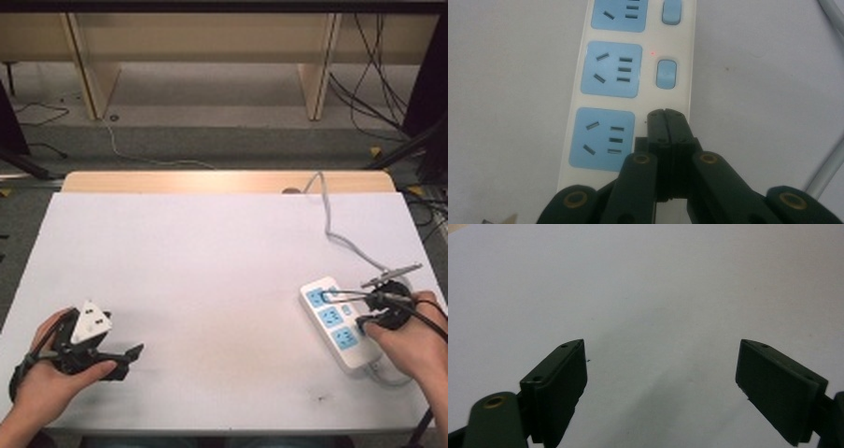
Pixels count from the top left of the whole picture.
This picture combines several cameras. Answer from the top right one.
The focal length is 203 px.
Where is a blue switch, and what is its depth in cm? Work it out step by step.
Position in the image: (666, 73)
Edge pixels: (666, 60), (666, 89)
Apparent size = 89 - 60 = 29 px
True size ≈ 1.8 cm
Distance from the camera = focal length * true size / apparent size = 203 * 1.8 / 29 = 12.6 cm
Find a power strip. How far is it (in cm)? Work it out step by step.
Position in the image: (588, 74)
Edge pixels: (573, 88), (689, 103)
Apparent size = sqrt((689 - 573)^2 + (103 - 88)^2) = 117 px
True size ≈ 6.9 cm
Distance from the camera = focal length * true size / apparent size = 203 * 6.9 / 117 = 12.0 cm
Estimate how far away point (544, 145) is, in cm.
14.4
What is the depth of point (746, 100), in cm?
14.9
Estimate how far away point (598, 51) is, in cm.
12.4
